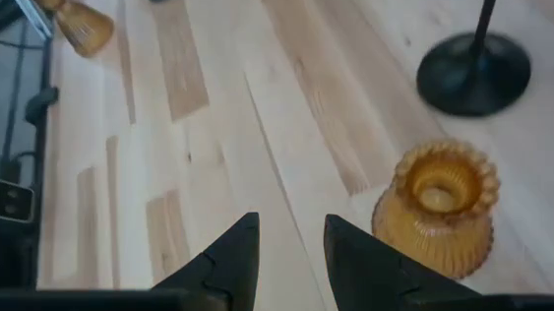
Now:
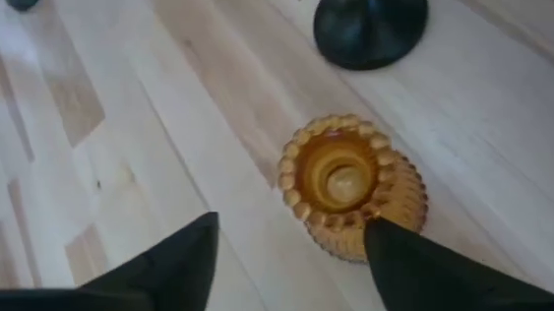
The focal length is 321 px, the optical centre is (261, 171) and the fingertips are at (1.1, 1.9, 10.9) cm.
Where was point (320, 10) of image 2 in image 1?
[429, 59]
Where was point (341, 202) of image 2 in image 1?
[431, 208]
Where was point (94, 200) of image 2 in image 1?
[183, 169]
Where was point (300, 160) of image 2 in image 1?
[414, 168]
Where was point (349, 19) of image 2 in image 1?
[456, 71]
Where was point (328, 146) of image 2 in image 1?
[435, 165]
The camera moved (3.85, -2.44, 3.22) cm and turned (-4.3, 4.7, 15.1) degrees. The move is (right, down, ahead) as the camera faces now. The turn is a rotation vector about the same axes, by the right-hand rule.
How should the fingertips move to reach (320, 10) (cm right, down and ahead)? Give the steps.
Match in image 1: (429, 59)
Lens distortion: small
With the camera's turn undone = (429, 59) rotated by (4.3, -4.7, -15.1) degrees = (365, -1)
Disparity in x = 365 − 320 = 45 px
Pixels from centre = 365 − 261 = 104 px
Depth = (focal length × move right − pixels from centre × move ahead) / disparity = (321 × 3.85 − 104 × 3.22) / 45 = (1235.85 − 334.88) / 45 = 900.97 / 45 = 20.0 cm
Right of the camera = (x − centre x) × depth / focal length = (320 − 261) × 20.0 / 321 = 3.7 cm
Down from the camera = (y − centre y) × depth / focal length = (10 − 171) × 20.0 / 321 = -10.0 cm
From the fingertips = (right, down, depth) − fingertips = (3.7, -10.0, 20.0) − (1.1, 1.9, 10.9) = (2.6, -11.9, 9.1) cm
Between the fingers? no
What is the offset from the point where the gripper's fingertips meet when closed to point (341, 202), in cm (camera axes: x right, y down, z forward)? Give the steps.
Match in image 1: (431, 208)
Lens distortion: small
With the camera's turn undone = (431, 208) rotated by (4.3, -4.7, -15.1) degrees = (399, 143)
Disparity in y = 143 − 202 = -59 px
Pixels from centre = 143 − 171 = -28 px
Depth = (focal length × move down − pixels from centre × move ahead) / disparity = (321 × (-2.44) − (-28) × 3.22) / (-59) = (-783.24 − (-90.16)) / (-59) = -693.08 / (-59) = 11.7 cm
Right of the camera = (x − centre x) × depth / focal length = (341 − 261) × 11.7 / 321 = 2.9 cm
Down from the camera = (y − centre y) × depth / focal length = (202 − 171) × 11.7 / 321 = 1.1 cm
From the fingertips = (right, down, depth) − fingertips = (2.9, 1.1, 11.7) − (1.1, 1.9, 10.9) = (1.8, -0.8, 0.8) cm
Between the fingers? maybe
